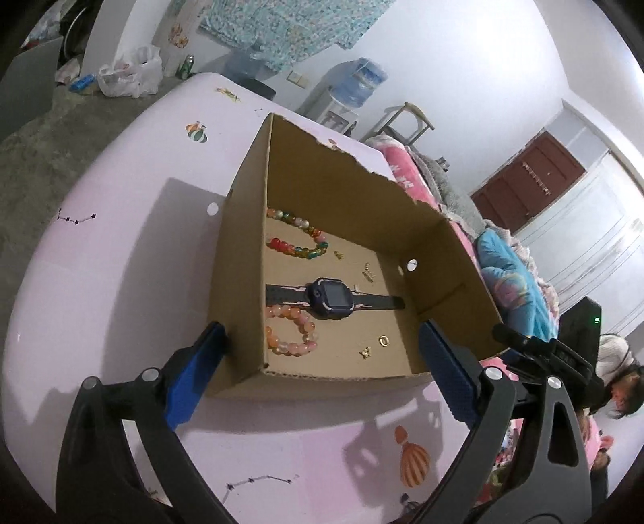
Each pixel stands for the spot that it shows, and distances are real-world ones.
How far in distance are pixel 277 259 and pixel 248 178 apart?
0.342 ft

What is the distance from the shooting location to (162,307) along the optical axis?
0.16 m

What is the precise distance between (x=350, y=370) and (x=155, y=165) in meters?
0.31

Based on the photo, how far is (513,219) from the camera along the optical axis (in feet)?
7.30

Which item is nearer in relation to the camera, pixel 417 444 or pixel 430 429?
pixel 417 444

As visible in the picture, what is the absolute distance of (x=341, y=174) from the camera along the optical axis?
10.51 inches

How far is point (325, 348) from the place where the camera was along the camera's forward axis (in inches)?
9.08

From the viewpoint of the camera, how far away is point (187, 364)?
2.82 inches

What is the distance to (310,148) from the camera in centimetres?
23.7

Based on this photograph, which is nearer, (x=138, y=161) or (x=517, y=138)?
(x=138, y=161)

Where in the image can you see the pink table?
(101, 282)

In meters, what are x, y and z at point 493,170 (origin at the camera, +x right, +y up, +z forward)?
(2.156, 1.095, 2.463)

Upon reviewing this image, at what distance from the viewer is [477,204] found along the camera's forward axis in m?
2.67

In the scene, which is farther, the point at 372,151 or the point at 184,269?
the point at 372,151

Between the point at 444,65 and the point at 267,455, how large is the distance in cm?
243.2

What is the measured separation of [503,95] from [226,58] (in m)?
2.57

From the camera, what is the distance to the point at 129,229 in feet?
0.55

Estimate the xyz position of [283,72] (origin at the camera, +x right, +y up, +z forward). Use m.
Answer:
(-0.296, 1.372, 1.452)
